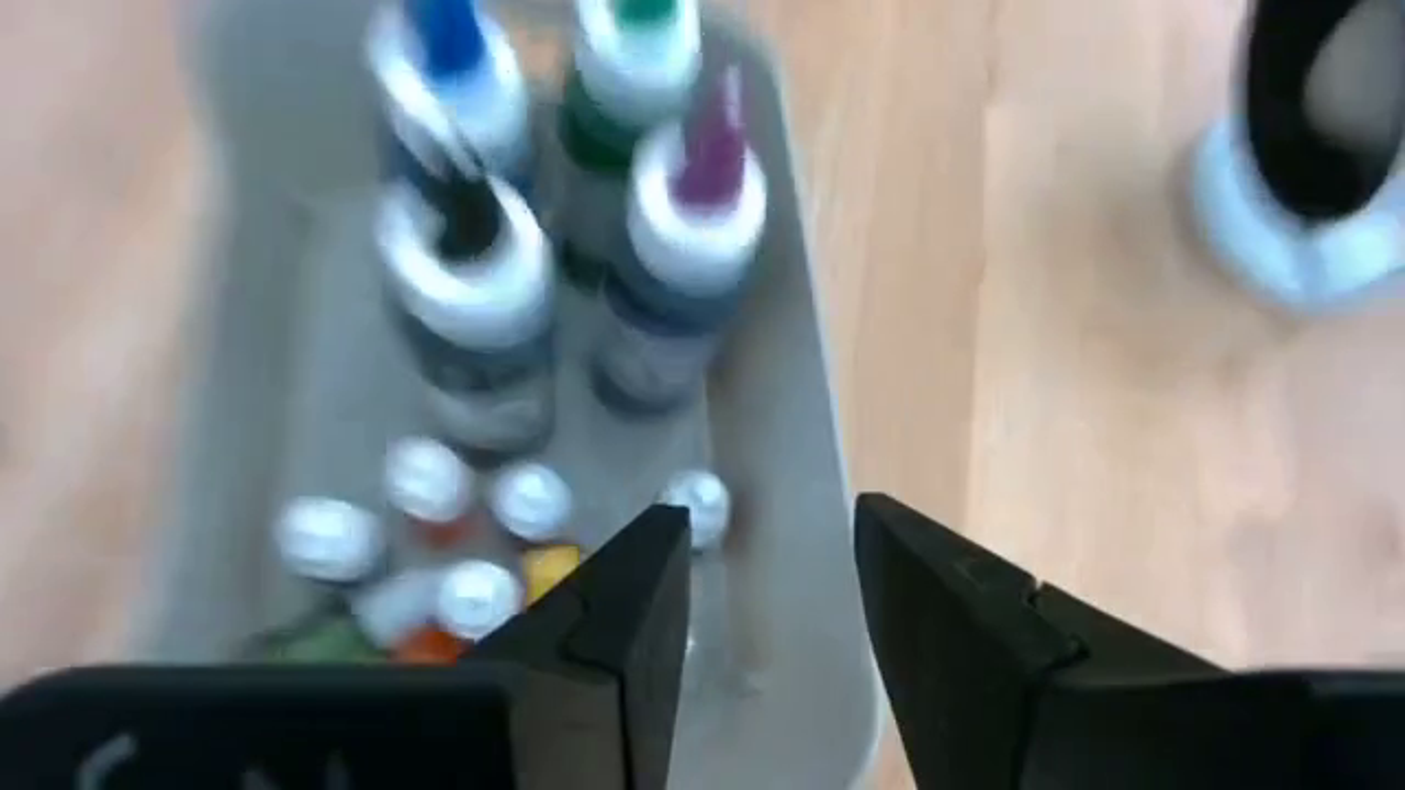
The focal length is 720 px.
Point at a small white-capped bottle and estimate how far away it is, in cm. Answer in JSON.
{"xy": [330, 536], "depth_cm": 15.7}
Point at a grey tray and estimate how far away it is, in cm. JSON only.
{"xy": [304, 393], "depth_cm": 20.3}
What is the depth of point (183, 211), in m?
0.217
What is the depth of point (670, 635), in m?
0.082
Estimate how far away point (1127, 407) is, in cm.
26.7
